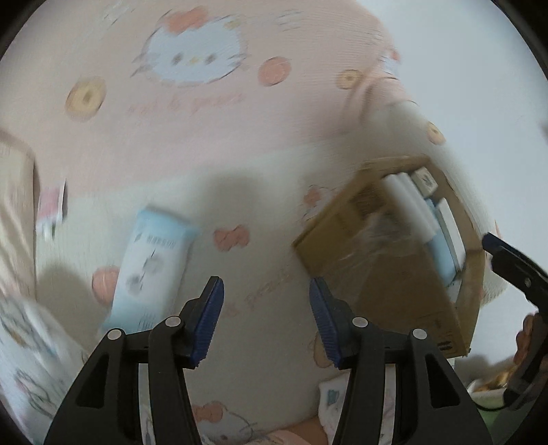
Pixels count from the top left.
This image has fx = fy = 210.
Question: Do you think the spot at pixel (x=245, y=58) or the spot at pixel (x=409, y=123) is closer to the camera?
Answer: spot at pixel (x=245, y=58)

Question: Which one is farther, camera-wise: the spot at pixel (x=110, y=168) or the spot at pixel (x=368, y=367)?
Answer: spot at pixel (x=110, y=168)

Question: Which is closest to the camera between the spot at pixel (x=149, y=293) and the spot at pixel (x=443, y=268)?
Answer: spot at pixel (x=149, y=293)

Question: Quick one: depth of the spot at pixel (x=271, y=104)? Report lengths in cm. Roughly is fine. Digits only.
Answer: 38

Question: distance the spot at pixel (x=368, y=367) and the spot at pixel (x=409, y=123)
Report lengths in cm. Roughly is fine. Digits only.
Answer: 51

